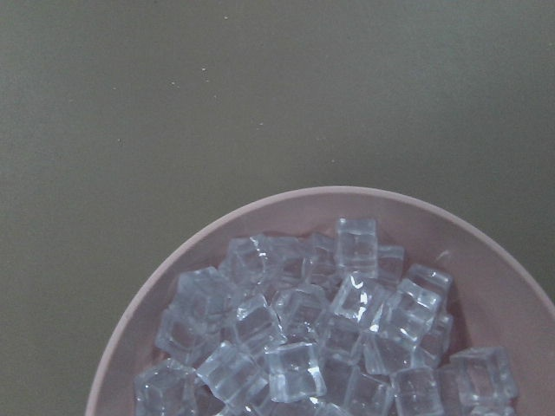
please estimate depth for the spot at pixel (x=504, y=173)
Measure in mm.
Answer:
around 293 mm
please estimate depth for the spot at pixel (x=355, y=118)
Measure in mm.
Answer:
around 302 mm
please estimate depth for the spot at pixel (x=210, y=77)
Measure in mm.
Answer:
around 308 mm
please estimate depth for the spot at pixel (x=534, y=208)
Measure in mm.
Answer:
around 286 mm
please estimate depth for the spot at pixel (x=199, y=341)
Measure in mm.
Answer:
around 186 mm
